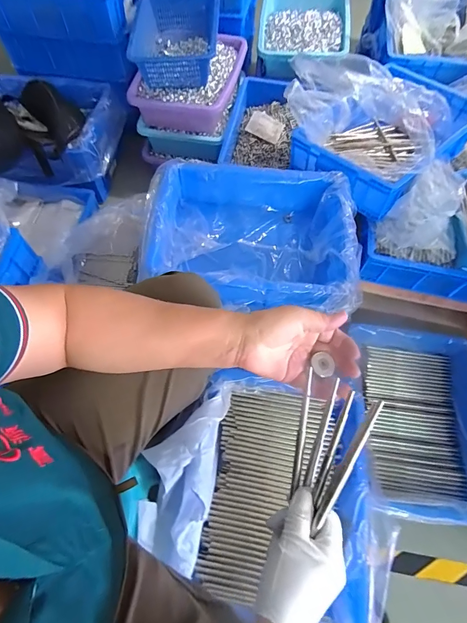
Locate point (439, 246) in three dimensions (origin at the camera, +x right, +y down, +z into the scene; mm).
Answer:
(492, -150, 808)

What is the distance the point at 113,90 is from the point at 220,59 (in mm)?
371

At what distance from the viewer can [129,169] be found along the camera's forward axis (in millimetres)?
1361

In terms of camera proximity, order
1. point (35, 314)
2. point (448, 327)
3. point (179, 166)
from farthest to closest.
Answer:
point (448, 327) → point (179, 166) → point (35, 314)

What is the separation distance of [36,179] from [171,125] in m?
0.457

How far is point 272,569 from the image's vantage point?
0.291m

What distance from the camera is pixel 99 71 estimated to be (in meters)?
1.063

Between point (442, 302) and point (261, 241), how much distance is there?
0.527 m

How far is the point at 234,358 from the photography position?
35.1cm

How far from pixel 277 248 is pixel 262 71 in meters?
0.760

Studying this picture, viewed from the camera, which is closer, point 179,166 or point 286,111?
point 179,166

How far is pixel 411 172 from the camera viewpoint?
0.737 metres

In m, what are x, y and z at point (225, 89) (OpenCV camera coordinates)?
(-0.026, -0.628, 0.960)

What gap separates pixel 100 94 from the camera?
110.1 cm

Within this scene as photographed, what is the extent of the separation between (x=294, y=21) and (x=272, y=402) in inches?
48.28

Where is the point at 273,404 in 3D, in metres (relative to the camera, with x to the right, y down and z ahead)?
(0.082, 0.200, 0.690)

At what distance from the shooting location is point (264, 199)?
83.4cm

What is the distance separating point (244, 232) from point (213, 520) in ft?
2.038

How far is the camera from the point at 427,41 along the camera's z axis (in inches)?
39.07

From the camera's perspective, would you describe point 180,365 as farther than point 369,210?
No

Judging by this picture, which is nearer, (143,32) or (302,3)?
(143,32)

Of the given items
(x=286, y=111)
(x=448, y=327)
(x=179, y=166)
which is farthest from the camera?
(x=286, y=111)

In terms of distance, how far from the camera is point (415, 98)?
2.767ft
